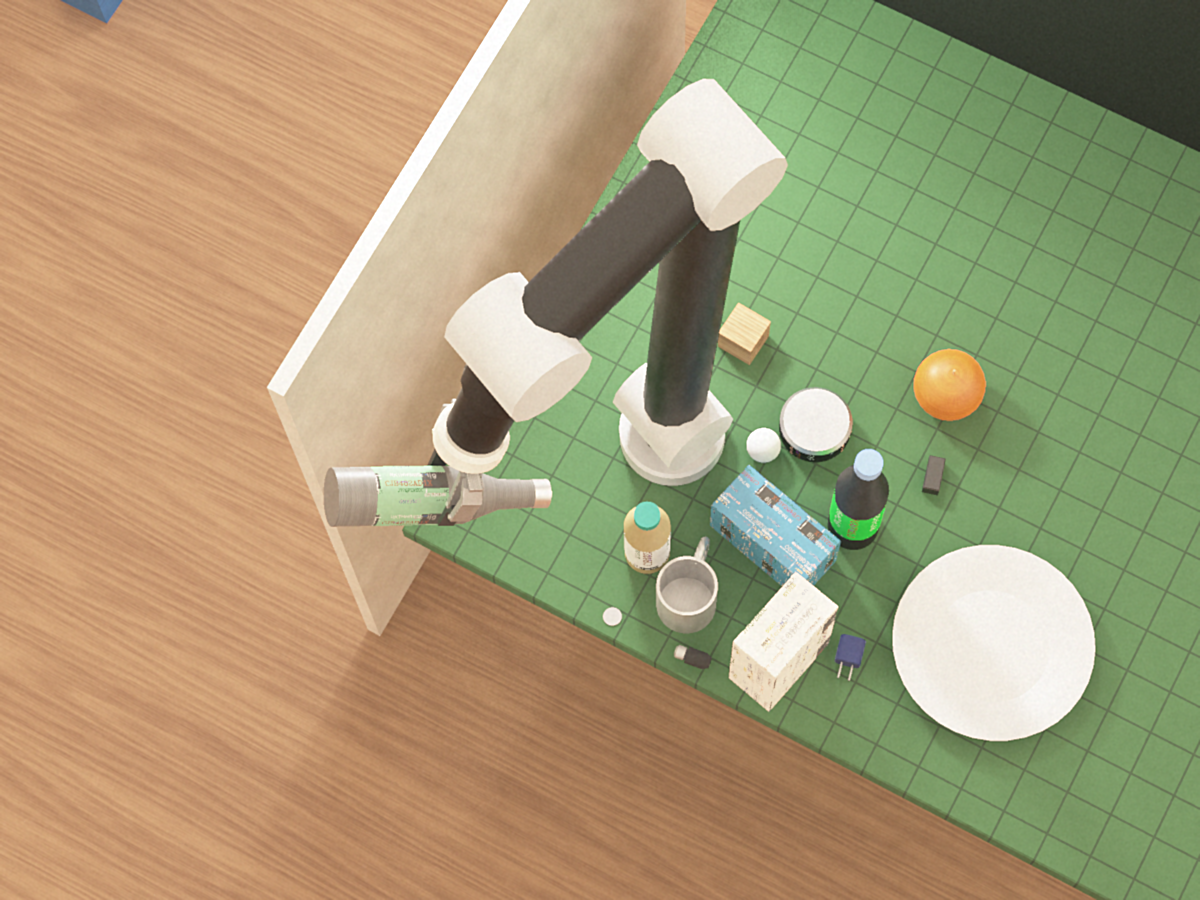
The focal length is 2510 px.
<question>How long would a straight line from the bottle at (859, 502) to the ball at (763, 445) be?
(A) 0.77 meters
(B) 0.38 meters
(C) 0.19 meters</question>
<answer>C</answer>
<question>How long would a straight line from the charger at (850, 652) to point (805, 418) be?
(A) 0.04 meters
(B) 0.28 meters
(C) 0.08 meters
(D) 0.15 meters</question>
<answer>B</answer>
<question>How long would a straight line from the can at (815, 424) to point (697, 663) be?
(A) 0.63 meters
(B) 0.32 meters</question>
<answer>B</answer>
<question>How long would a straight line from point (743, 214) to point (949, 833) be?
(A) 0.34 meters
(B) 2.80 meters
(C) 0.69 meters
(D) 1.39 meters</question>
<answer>D</answer>
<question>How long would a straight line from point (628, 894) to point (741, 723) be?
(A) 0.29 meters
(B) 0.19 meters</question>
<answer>A</answer>
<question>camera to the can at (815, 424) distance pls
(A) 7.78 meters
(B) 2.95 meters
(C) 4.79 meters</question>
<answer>B</answer>
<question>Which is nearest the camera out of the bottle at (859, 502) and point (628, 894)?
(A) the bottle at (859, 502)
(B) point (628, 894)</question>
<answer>A</answer>
